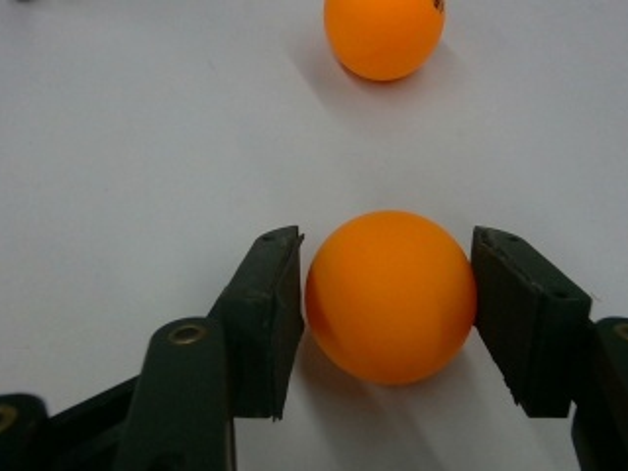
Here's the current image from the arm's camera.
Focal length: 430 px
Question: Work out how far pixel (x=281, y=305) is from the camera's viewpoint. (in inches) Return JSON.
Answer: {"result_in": 3.0}

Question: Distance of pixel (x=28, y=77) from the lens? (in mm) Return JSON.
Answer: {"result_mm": 150}

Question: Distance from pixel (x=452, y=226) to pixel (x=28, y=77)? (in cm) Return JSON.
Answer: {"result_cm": 14.8}

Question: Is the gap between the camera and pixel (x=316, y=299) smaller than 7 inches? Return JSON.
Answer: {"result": true}

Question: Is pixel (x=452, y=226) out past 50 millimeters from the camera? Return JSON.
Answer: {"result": true}

